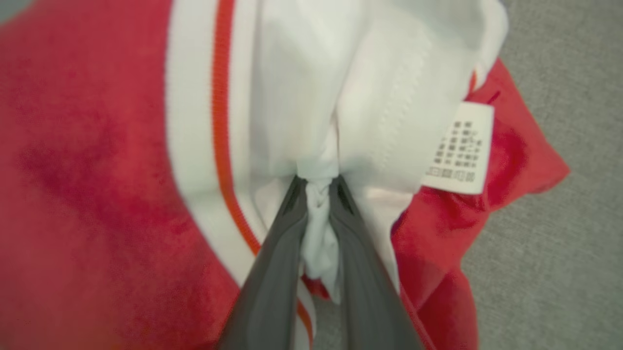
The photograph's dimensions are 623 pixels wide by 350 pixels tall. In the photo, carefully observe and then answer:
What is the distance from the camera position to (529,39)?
98mm

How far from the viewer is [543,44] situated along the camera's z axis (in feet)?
0.319

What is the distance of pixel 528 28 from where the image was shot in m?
0.099

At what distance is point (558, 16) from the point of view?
0.099 meters

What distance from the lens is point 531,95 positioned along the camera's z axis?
9.5 cm

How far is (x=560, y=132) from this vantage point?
3.67 inches

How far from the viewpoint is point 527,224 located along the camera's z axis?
0.091 meters

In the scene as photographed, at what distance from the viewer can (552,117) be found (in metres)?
0.094

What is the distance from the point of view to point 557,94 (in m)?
0.095
